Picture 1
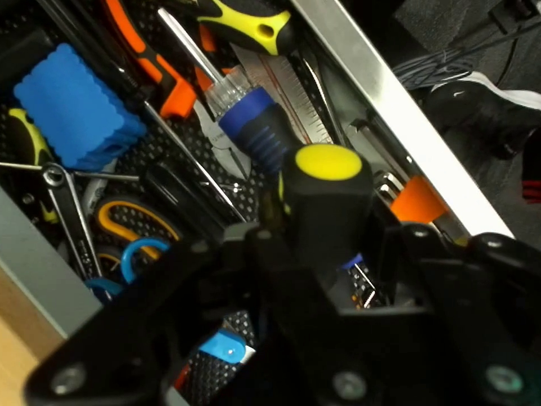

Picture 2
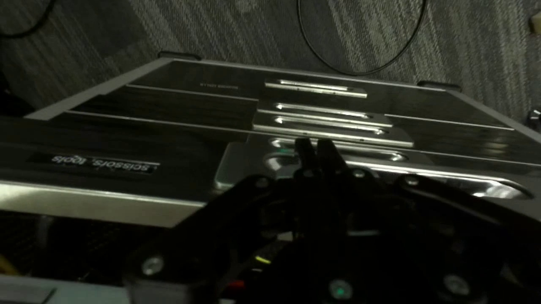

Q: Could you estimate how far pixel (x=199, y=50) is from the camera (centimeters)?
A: 101.2
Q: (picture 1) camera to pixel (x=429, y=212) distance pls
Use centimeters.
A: 28.6
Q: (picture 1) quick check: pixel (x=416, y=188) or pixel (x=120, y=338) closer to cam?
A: pixel (x=120, y=338)
